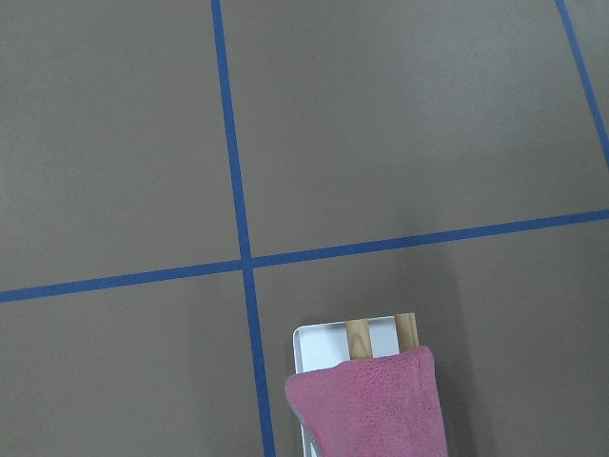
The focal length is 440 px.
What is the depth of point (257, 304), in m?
0.418
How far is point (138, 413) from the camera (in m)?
0.390
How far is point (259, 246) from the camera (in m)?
0.430
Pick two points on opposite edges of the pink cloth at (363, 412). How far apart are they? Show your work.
Actual size ≈ 9.9 cm
Opposite edges: (301, 422), (438, 401)
Apparent size = √((438 − 301)² + (422 − 401)²) = 139 px
